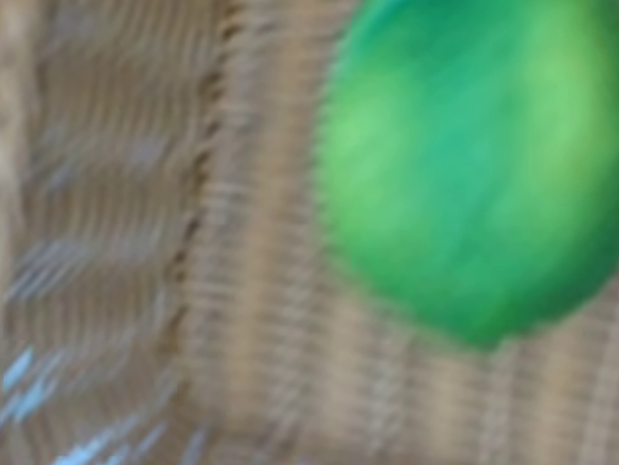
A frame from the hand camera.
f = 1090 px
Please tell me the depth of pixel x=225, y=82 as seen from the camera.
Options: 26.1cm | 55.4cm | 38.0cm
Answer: 26.1cm
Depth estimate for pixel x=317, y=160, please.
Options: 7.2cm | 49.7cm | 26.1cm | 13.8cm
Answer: 26.1cm
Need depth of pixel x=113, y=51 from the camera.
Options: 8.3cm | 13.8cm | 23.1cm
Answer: 23.1cm
